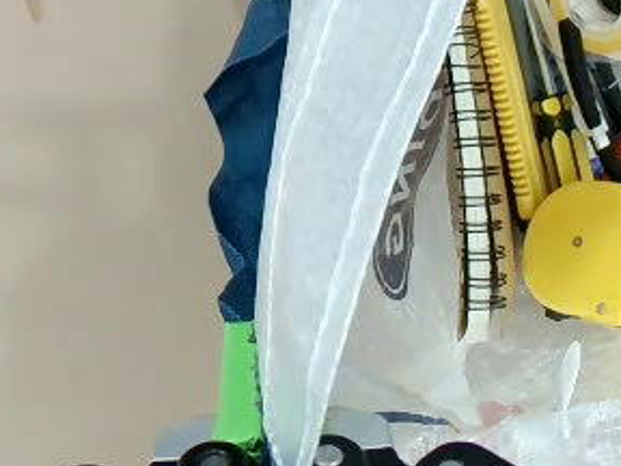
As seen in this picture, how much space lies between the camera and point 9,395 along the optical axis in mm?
365

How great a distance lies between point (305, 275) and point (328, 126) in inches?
0.84

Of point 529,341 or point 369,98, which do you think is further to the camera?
point 529,341

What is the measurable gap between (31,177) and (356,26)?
28.3 cm

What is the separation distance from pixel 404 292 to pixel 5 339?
0.712ft

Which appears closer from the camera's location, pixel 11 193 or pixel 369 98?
pixel 369 98

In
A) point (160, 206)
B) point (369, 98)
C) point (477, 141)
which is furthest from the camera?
point (160, 206)

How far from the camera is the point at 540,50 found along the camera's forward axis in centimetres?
32.2

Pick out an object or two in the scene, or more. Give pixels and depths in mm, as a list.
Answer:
- yellow tape measure (594, 253): 304 mm

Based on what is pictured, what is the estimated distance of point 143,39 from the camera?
1.147 feet

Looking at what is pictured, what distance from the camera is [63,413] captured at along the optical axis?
1.208 feet

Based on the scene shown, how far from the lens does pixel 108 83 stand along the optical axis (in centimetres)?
35.1

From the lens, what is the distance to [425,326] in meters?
0.245

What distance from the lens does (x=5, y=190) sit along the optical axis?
0.353 metres

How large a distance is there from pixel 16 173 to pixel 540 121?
0.798 feet

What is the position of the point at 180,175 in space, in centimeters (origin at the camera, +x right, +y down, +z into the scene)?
(-6.1, -2.6, 35.9)

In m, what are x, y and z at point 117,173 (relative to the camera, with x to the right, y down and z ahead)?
(-0.090, -0.027, 0.356)

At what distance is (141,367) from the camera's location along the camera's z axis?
0.369 m
